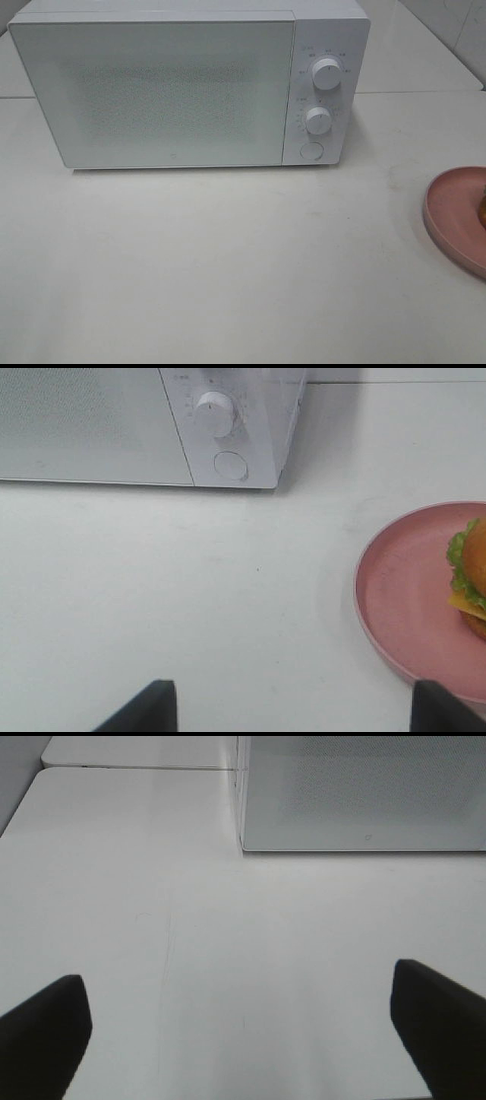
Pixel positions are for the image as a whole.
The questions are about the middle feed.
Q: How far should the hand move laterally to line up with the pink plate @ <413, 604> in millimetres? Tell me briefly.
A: Just about 108 mm to the right.
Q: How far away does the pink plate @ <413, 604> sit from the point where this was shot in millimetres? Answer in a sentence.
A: It's 424 mm away.
